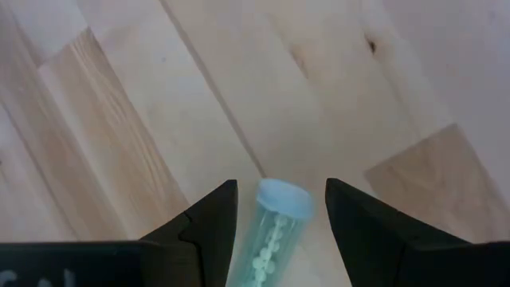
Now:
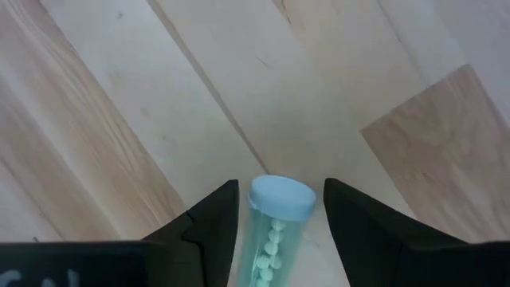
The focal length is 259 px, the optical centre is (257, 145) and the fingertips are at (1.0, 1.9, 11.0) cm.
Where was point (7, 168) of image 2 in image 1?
[43, 179]
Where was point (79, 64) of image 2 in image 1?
[122, 95]
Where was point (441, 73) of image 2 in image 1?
[432, 129]
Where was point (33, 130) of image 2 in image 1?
[73, 149]
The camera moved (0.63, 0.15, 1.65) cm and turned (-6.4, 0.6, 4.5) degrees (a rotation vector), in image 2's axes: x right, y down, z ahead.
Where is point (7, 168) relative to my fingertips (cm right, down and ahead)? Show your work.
In image 1: (43, 179)
Lens distortion: small
Without the rotation = (43, 179) rotated by (6.4, -0.6, -4.5) degrees = (43, 167)
Disparity in x = 43 - 7 = 36 px
Pixels from centre = 43 - 257 = -214 px
Depth = (focal length × move right - pixels from centre × move ahead) / disparity = (259 × 0.63 - (-214) × 1.65) / 36 = (163.17 - (-353.1)) / 36 = 516.27 / 36 = 14.3 cm
Right of the camera ≈ -14.0 cm
Down from the camera ≈ 1.3 cm
Offset = (right, down, depth) - fingertips = (-14.0, 1.3, 14.3) - (1.0, 1.9, 11.0) = (-15.0, -0.6, 3.3) cm
Between the fingers? no
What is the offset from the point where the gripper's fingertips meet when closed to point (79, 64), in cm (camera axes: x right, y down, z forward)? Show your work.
In image 1: (122, 95)
Lens distortion: small
Without the rotation = (122, 95) rotated by (6.4, -0.6, -4.5) degrees = (110, 75)
Disparity in x = 110 - 79 = 31 px
Pixels from centre = 110 - 257 = -147 px
Depth = (focal length × move right - pixels from centre × move ahead) / disparity = (259 × 0.63 - (-147) × 1.65) / 31 = (163.17 - (-242.55)) / 31 = 405.72 / 31 = 13.1 cm
Right of the camera = (x - centre x) × depth / focal length = (79 - 257) × 13.1 / 259 = -9.0 cm
Down from the camera = (y - centre y) × depth / focal length = (64 - 145) × 13.1 / 259 = -4.1 cm
Offset = (right, down, depth) - fingertips = (-9.0, -4.1, 13.1) - (1.0, 1.9, 11.0) = (-10.0, -6.0, 2.1) cm
Between the fingers? no
